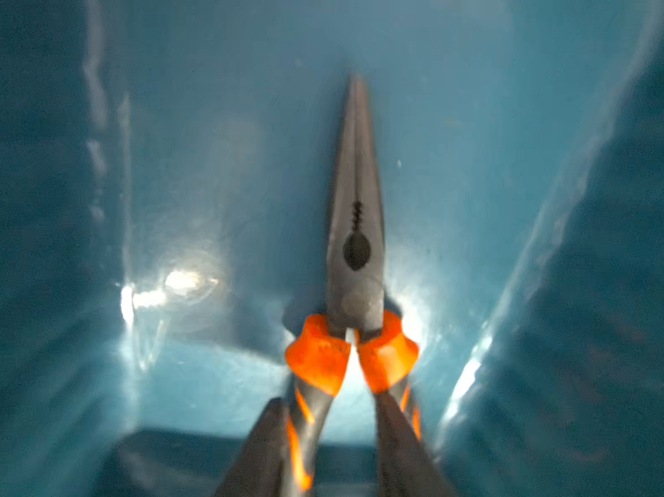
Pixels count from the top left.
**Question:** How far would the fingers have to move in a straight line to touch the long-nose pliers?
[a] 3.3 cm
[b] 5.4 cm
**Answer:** [b]

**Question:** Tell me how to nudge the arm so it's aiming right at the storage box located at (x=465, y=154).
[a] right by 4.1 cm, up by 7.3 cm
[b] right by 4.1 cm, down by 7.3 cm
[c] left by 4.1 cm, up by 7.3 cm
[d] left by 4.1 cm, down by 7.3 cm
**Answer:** [a]

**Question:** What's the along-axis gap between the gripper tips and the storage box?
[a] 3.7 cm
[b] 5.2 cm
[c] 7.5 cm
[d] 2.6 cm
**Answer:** [d]

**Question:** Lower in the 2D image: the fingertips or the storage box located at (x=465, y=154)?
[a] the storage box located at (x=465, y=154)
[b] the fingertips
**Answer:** [b]

